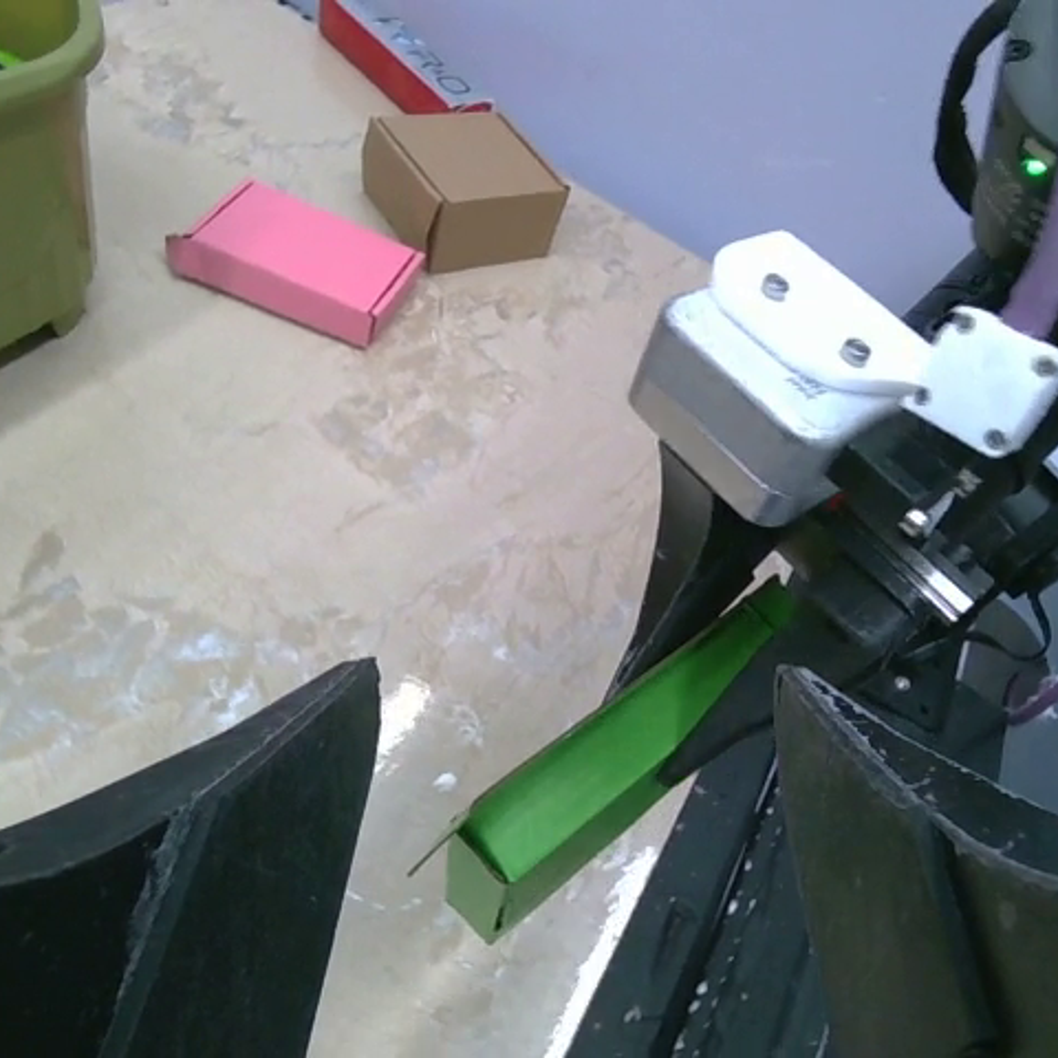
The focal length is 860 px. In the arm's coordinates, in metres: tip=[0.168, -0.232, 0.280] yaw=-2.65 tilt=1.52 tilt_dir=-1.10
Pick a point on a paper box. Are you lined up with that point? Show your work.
Paper box: pixel (578, 794)
Going straight down, the gripper lands at: (394, 990)
Gap right in the picture ≈ 0.031 m
Gap up in the picture ≈ 0.024 m
Picture right, in the arm's axes = (cos(yaw), sin(yaw)) = (cos(-2.65), sin(-2.65)) = (-0.882, -0.472)
Picture up, in the arm's axes = (-sin(yaw), cos(yaw)) = (0.472, -0.882)
Move = gap right * picture right + gap up * picture up = 0.031 * (-0.882, -0.472) + 0.024 * (0.472, -0.882) = (-0.016, -0.036) m
Goal = tip + move = (0.168, -0.232) + (-0.016, -0.036) = (0.152, -0.268) m
Length of the move = sqrt((-0.016)^2 + (-0.036)^2) = 0.039 m
Lined up (within 0.02 m)? 0.039 >= 0.02, so no
